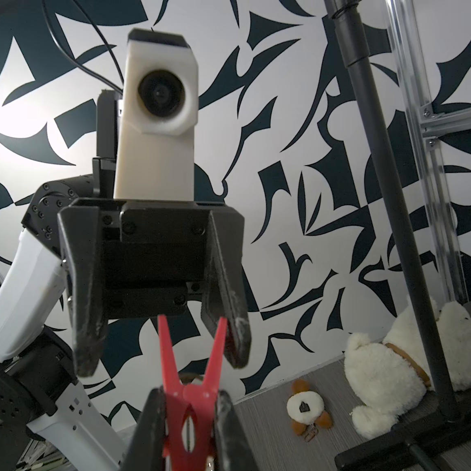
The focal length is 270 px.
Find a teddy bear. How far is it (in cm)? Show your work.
Position in the image: (307, 412)
Edge pixels: (287, 411), (322, 400)
Span in the image = sqrt((322 - 287)^2 + (411 - 400)^2) = 37 px
True span ≈ 7.4 cm
Distance from the camera = focal length * true span / span in the image = 270 * 7.4 / 37 = 54.0 cm
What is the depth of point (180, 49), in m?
0.126
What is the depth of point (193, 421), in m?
0.076
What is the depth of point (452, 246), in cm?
64.2
